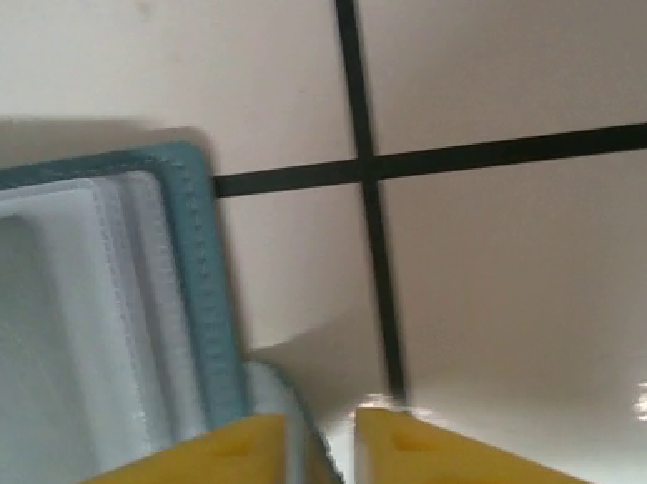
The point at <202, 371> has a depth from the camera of 0.123 m.
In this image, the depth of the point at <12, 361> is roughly 0.136 m.
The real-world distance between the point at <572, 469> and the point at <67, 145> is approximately 0.107 m.
